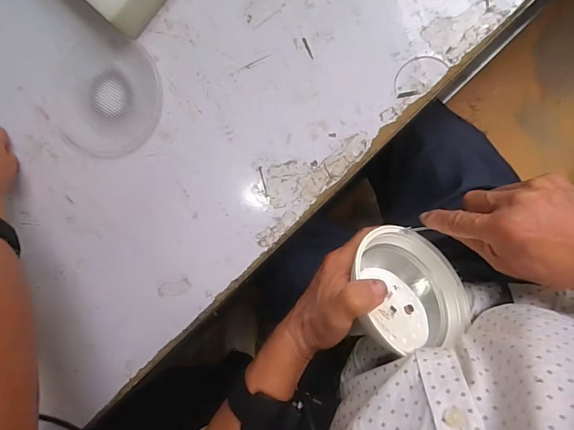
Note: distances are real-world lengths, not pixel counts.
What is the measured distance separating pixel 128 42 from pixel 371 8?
0.228 metres

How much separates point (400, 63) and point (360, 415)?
0.916ft

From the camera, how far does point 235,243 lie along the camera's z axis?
362mm

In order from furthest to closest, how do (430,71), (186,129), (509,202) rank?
(186,129) → (430,71) → (509,202)

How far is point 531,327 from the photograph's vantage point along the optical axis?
244 millimetres

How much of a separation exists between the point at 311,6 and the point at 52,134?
28.7 cm

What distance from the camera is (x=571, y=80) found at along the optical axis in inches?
39.48

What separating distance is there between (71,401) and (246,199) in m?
0.290

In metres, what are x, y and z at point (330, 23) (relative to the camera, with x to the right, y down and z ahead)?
(0.039, -0.171, 0.341)

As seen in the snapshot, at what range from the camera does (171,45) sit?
36.8 cm

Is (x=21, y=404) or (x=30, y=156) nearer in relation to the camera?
(x=21, y=404)

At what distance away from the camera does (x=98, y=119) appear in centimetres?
38.1

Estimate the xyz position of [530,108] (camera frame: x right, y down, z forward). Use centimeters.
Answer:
(65.9, -28.9, 103.7)

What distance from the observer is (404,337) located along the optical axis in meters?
0.325

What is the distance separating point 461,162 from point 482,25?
0.151 m

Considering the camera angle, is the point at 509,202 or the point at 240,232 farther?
the point at 240,232

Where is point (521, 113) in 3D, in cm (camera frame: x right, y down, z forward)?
(63.9, -27.7, 104.6)

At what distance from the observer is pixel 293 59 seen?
13.64 inches

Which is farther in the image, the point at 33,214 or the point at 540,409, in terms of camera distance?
the point at 33,214

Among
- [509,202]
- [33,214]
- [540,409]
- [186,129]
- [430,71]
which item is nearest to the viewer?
[540,409]

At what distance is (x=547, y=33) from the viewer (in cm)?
97.4

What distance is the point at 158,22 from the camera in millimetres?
367

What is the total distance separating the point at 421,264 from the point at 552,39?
967 mm
